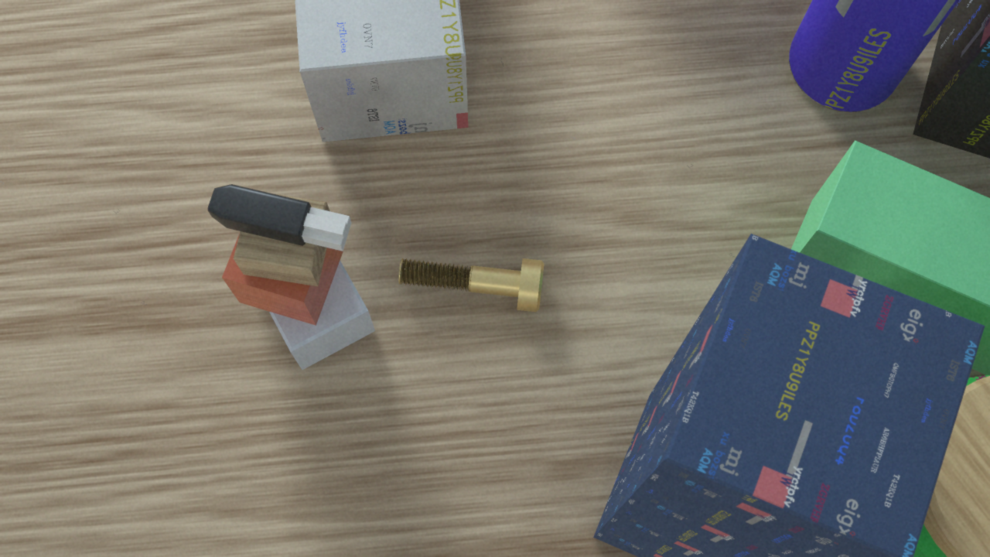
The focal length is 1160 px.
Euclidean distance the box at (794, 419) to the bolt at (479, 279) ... 22.7 cm
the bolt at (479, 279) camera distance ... 50.3 cm
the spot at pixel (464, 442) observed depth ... 49.8 cm
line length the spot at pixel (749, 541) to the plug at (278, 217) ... 19.9 cm
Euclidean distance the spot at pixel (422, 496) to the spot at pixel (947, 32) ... 32.3 cm
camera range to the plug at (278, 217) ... 42.0 cm
